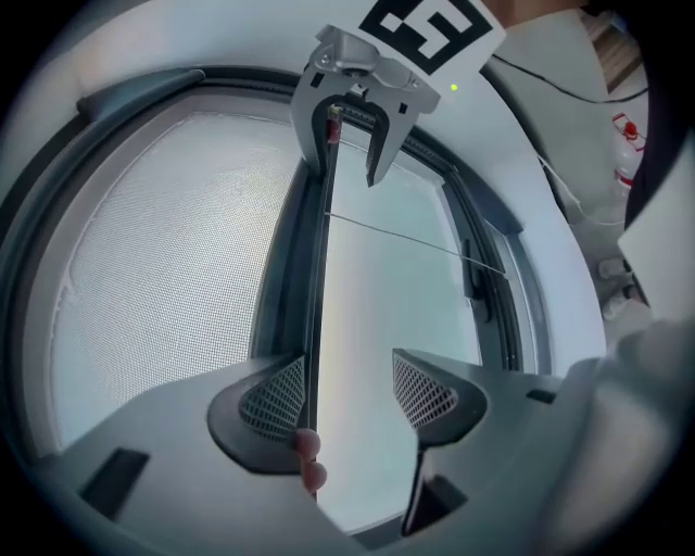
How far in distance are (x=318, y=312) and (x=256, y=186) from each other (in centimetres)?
22.6

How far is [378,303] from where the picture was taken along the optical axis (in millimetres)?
224

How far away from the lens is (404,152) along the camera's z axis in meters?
0.38

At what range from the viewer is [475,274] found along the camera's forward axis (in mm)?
305

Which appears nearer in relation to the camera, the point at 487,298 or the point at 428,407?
the point at 428,407

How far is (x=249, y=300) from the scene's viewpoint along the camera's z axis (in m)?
0.16

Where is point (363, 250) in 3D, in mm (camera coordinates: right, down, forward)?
(22, -39, 248)

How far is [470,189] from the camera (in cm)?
51.1

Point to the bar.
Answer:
(317, 316)

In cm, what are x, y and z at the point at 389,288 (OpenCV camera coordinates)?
(6.1, 1.9, 24.1)

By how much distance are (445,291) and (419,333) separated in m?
0.12

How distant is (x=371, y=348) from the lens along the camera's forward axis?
0.20 meters

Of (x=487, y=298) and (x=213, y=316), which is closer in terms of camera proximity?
(x=213, y=316)

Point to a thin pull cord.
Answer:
(415,240)

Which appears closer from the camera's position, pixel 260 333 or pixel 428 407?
pixel 428 407

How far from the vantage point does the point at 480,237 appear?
1.097ft

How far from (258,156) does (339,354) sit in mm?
351

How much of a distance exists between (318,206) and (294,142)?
0.28 metres

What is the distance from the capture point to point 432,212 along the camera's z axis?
389 mm
